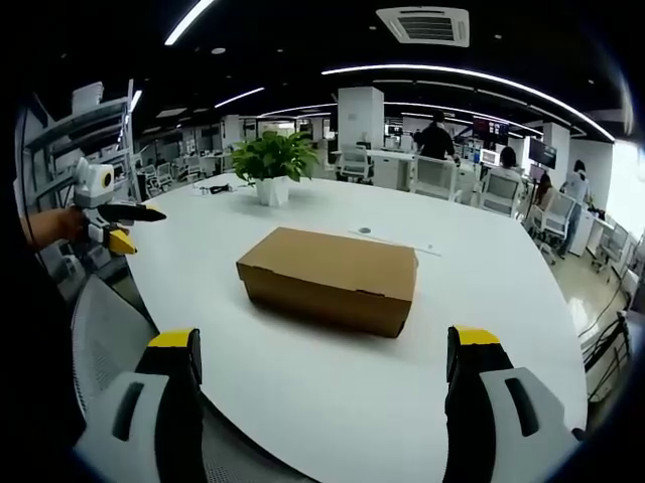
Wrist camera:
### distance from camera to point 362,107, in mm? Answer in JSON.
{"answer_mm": 4853}

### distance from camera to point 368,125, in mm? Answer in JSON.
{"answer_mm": 5007}

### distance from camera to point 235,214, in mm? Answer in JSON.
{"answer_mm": 832}

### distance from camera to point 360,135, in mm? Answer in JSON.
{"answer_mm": 5241}

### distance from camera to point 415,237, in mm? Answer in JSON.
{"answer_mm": 620}

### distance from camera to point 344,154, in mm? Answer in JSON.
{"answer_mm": 3433}

